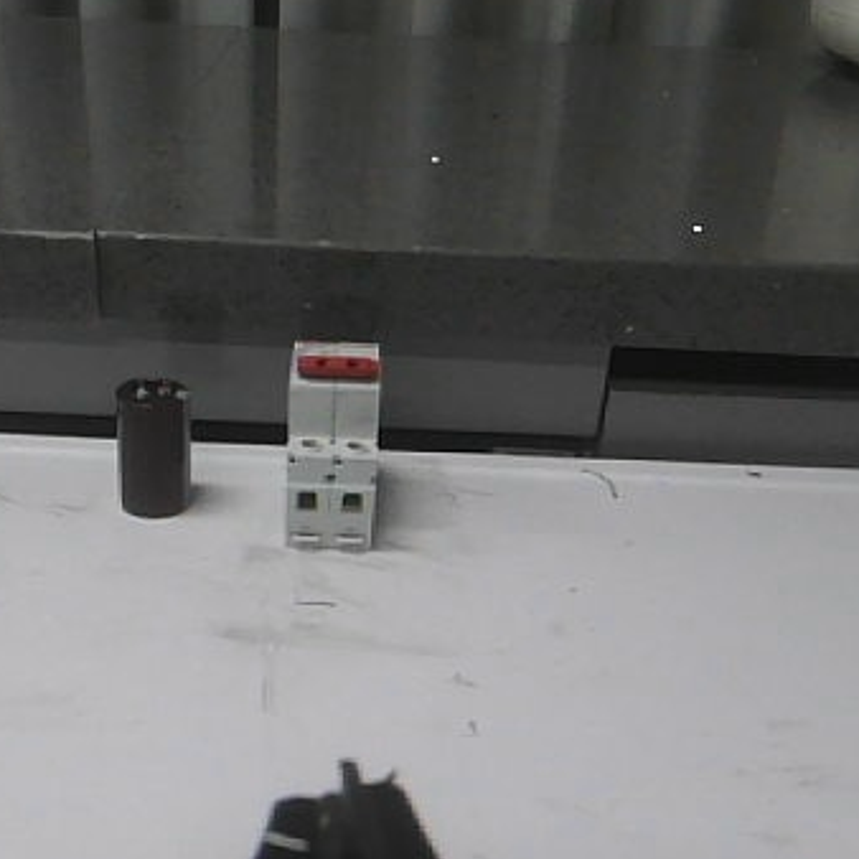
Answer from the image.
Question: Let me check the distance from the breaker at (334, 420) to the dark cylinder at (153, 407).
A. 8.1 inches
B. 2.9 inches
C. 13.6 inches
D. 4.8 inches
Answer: B

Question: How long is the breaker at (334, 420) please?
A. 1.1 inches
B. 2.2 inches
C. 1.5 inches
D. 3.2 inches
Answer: D

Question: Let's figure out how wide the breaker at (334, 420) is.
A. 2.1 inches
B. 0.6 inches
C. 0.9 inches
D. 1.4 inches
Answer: D

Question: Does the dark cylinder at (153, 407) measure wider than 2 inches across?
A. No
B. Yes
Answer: A

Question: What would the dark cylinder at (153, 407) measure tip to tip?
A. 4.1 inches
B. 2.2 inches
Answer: B

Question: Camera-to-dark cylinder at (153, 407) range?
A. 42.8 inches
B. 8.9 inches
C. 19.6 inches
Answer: C

